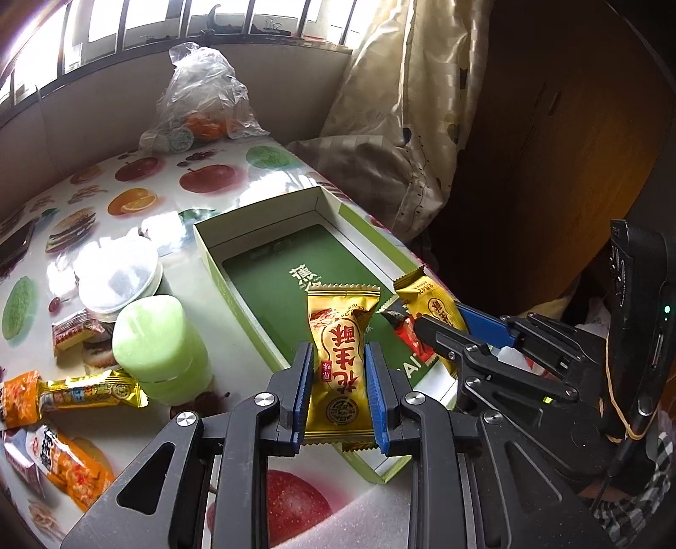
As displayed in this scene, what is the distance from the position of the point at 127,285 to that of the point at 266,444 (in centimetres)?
13.7

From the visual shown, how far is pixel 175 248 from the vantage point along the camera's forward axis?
0.746 feet

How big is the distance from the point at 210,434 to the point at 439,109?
0.679 metres

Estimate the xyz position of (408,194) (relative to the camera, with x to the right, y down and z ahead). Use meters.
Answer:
(0.178, -0.219, 0.593)

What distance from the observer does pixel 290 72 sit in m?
0.476

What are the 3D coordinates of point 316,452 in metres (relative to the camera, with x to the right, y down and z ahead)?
(-0.013, 0.114, 0.149)

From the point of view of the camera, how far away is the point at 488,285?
2.760ft

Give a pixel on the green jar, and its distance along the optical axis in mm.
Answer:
[158, 346], 108 mm

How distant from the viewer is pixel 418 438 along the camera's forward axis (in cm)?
6.5

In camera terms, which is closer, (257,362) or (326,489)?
(326,489)

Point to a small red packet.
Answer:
(412, 338)

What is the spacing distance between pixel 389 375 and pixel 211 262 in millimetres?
155

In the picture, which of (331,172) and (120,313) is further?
(331,172)

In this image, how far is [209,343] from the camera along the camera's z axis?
180 millimetres

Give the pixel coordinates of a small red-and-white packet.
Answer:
(73,335)

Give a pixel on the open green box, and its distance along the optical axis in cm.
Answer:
(270, 270), 23.3 cm

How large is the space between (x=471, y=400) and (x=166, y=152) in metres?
0.529

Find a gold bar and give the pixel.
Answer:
(88, 395)

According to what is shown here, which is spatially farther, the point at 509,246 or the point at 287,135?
the point at 509,246

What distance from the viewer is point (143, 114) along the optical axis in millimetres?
334

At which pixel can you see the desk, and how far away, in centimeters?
[203,178], 31.5 centimeters

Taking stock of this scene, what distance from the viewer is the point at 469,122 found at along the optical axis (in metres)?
0.481

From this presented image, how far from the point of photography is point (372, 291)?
134mm
